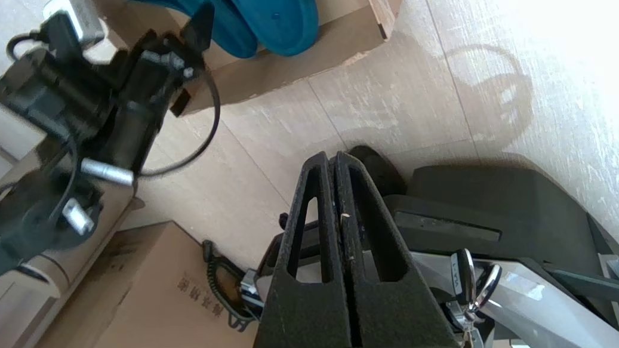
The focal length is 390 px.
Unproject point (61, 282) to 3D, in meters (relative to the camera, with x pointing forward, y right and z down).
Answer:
(0.794, -0.530, 0.232)

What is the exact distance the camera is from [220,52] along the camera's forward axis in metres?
0.58

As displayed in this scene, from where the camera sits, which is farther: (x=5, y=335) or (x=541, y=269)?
(x=5, y=335)

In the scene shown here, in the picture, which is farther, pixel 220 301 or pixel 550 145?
pixel 220 301

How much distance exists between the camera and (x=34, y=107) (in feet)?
1.01

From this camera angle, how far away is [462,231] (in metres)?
0.44

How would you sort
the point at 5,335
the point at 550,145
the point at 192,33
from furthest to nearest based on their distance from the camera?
the point at 5,335 > the point at 550,145 > the point at 192,33

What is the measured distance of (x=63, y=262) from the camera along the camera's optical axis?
0.79 metres

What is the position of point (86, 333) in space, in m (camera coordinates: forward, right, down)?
(0.894, -0.537, 0.382)

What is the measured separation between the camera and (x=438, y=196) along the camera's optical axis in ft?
1.77

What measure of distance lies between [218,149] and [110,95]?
1.446 feet

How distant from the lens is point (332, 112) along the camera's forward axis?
637 mm

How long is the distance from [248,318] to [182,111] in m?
0.84

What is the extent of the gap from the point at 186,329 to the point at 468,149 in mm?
871

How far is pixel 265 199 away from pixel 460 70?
50.9 cm

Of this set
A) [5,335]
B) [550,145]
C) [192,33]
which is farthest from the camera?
[5,335]

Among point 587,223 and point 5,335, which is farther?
point 5,335

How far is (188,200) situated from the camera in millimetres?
977

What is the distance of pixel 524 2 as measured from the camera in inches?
17.21

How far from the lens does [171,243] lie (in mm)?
1057

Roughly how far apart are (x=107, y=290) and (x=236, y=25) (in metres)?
0.82

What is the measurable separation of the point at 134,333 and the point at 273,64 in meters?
0.79

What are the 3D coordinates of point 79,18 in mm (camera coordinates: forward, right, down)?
(335, -206, -139)
